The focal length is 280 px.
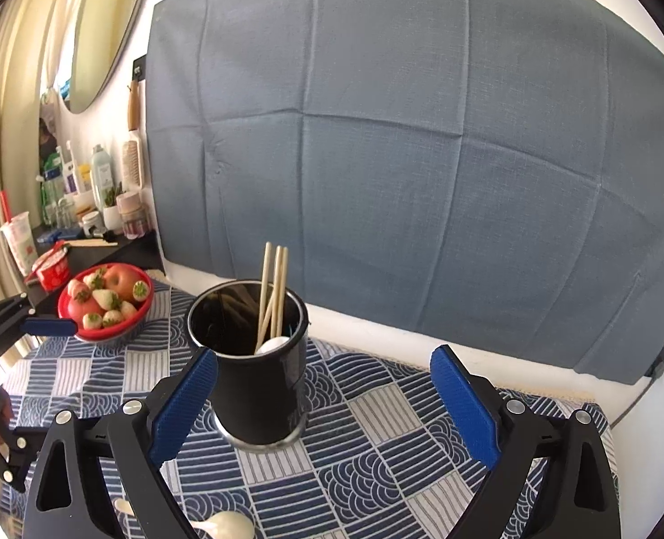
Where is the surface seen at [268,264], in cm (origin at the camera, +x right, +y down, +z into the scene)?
(-5.8, -0.5, 25.2)

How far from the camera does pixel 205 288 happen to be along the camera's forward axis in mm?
536

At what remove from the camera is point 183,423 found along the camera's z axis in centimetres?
7.3

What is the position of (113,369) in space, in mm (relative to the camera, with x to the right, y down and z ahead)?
(-316, 146, 292)

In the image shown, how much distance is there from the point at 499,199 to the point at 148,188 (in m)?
0.651

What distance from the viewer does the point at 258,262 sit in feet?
1.554

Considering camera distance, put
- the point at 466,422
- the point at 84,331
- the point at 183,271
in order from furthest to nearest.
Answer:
the point at 183,271
the point at 84,331
the point at 466,422

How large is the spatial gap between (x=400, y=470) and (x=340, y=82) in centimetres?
46.2

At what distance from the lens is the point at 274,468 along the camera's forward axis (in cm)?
23.6

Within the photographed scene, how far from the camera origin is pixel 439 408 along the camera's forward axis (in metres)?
0.313

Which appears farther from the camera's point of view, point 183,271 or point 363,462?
point 183,271

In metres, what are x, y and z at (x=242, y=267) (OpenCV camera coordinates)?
(-0.164, -0.004, 0.495)

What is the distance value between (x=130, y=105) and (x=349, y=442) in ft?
2.326

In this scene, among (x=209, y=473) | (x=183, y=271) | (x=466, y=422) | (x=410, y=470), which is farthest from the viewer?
(x=183, y=271)

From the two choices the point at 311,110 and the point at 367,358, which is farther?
the point at 367,358

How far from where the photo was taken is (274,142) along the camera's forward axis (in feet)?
1.179

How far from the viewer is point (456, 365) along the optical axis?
0.301 ft

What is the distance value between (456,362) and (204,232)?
50.3 cm

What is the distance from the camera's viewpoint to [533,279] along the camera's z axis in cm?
31.4

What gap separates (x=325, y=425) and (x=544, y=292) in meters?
0.349

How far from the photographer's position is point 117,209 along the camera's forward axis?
1.605ft

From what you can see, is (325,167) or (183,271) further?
(183,271)

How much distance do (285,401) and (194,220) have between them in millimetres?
405
